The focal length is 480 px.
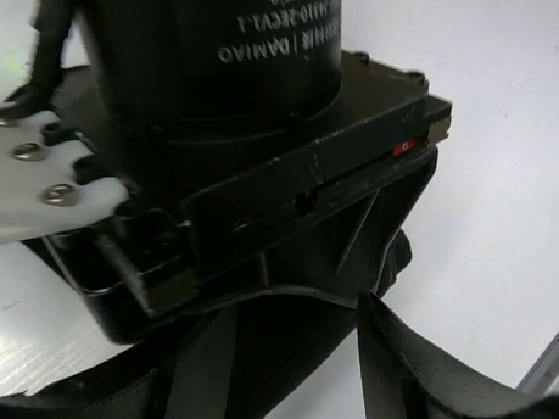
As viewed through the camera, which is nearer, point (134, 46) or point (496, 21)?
point (134, 46)

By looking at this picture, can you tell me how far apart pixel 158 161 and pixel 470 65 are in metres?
0.221

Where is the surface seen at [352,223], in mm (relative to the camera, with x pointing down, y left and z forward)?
(4, -21, 137)

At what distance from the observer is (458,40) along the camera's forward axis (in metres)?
0.258

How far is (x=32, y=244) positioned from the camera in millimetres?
173

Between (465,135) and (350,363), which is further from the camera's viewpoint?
(465,135)

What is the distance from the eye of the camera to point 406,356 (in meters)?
0.088

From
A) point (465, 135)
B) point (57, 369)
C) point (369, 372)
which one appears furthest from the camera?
point (465, 135)

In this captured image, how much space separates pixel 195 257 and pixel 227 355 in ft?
0.178

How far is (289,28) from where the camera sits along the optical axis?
91 mm

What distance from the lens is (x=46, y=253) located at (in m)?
0.171

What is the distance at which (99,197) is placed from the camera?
0.285 feet

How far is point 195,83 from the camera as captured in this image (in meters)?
0.091

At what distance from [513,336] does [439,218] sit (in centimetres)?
7.6

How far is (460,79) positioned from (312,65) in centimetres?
18.6

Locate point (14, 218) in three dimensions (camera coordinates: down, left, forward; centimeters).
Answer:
(0.2, 4.3, 8.1)

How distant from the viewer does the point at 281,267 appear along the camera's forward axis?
0.128 meters

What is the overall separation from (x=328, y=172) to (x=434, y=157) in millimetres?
47

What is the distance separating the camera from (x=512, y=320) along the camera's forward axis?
24.2 cm

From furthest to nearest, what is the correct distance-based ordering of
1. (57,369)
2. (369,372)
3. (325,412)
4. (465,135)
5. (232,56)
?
(465,135) > (325,412) > (57,369) > (369,372) > (232,56)

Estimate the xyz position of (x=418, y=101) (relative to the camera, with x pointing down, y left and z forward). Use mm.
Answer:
(-24, -32, 108)

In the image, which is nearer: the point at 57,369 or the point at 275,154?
the point at 275,154

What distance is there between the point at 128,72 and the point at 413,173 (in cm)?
8.3
